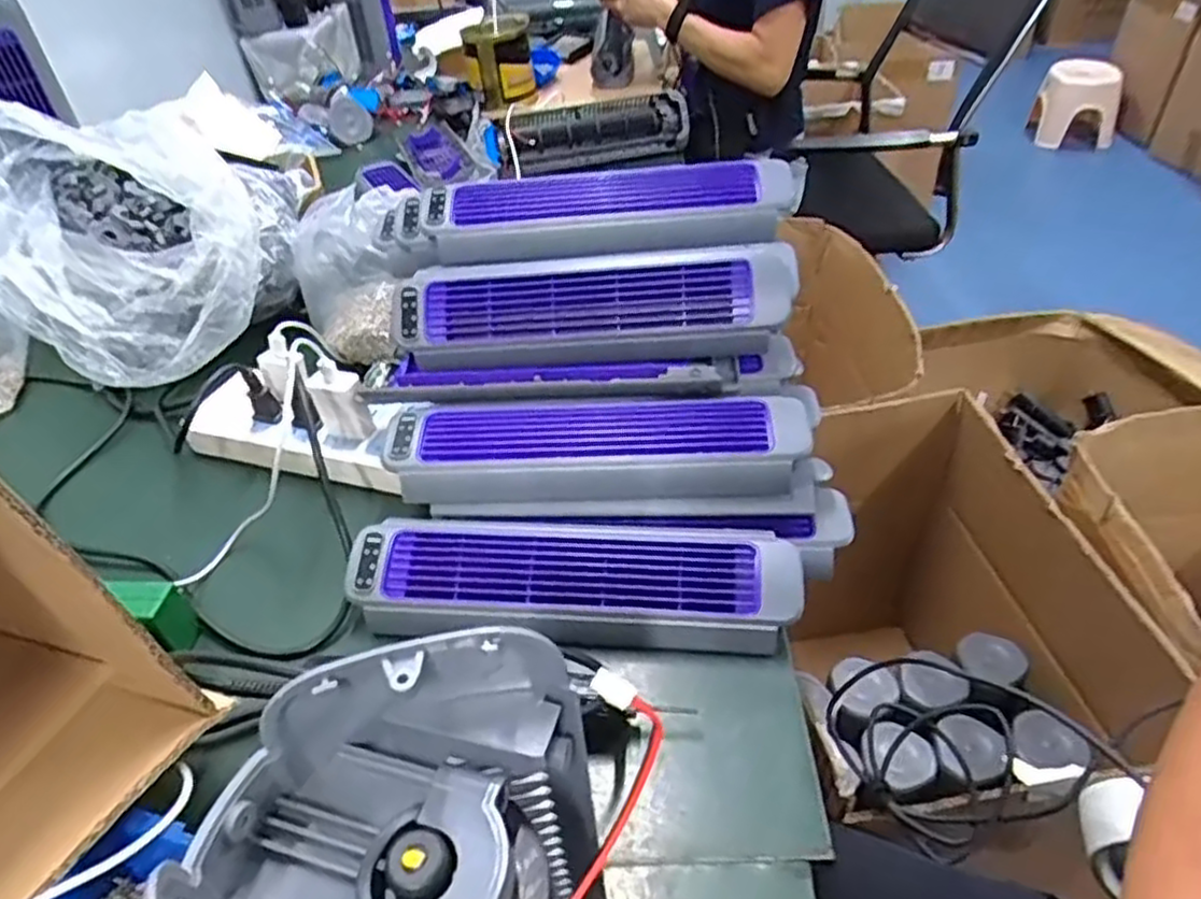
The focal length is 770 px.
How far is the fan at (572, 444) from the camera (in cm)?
55.7
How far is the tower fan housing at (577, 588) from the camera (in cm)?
52.0
